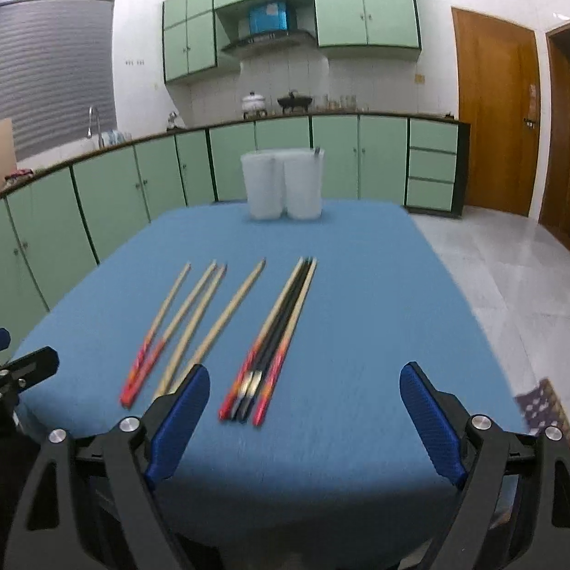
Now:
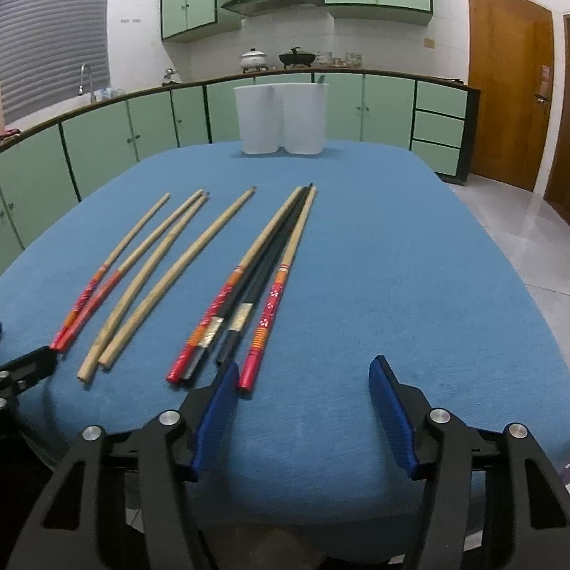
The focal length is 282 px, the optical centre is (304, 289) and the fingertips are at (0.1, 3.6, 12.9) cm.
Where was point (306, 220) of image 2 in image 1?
[308, 292]
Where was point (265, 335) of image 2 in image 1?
[271, 389]
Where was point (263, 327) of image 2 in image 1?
[269, 384]
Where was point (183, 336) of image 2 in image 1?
[225, 388]
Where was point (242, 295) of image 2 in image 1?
[263, 358]
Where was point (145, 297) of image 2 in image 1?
[190, 359]
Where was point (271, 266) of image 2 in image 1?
[279, 337]
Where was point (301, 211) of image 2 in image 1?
[303, 285]
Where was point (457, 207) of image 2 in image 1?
[436, 271]
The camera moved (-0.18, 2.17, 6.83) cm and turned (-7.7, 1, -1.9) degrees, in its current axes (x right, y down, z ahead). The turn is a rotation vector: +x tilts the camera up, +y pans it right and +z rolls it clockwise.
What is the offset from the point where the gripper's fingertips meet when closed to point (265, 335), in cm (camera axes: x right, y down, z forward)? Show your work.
Match in image 1: (271, 389)
Lens distortion: too large to triangulate
Depth ≈ 14.0 cm
Right of the camera = (x − centre x) × depth ÷ focal length = (265 − 304) × 14.0 ÷ 282 = -1.9 cm
Down from the camera = (y − centre y) × depth ÷ focal length = (335 − 289) × 14.0 ÷ 282 = 2.3 cm
From the fingertips = (right, down, depth) − fingertips = (-1.9, 2.3, 14.0) − (0.1, 3.6, 12.9) = (-2.0, -1.3, 1.1) cm
If I closed now, would that point be between the fingertips? maybe
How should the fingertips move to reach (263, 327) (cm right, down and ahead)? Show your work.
Match in image 1: (269, 384)
Lens distortion: too large to triangulate
Depth ≈ 14.2 cm
Right of the camera = (x − centre x) × depth ÷ focal length = (263 − 304) × 14.2 ÷ 282 = -2.1 cm
Down from the camera = (y − centre y) × depth ÷ focal length = (327 − 289) × 14.2 ÷ 282 = 1.9 cm
From the fingertips = (right, down, depth) − fingertips = (-2.1, 1.9, 14.2) − (0.1, 3.6, 12.9) = (-2.2, -1.7, 1.3) cm
If I closed now, would that point be between the fingertips? no
